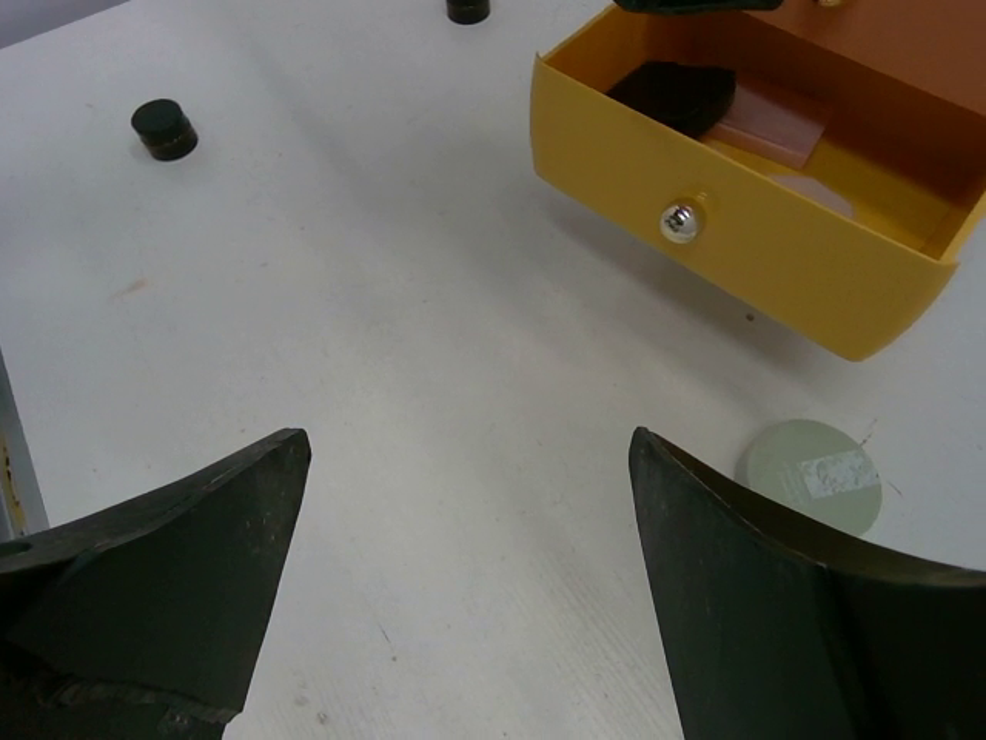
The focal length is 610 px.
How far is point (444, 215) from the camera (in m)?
0.50
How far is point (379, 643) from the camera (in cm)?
34.7
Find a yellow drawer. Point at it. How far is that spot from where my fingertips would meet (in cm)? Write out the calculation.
Where the fingertips would meet: at (467, 446), depth ≈ 14.9 cm
Yellow drawer: at (848, 281), depth ≈ 27.1 cm
Ahead = object depth - fingertip depth = 27.1 - 14.9 = 12.2 cm
Right of the fingertips ≈ 16.7 cm
Down from the fingertips ≈ -6.1 cm
Total distance = √(ahead² + right² + down²) = √(12.2² + 16.7² + (-6.1)²) = 21.6 cm
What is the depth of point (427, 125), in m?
0.55
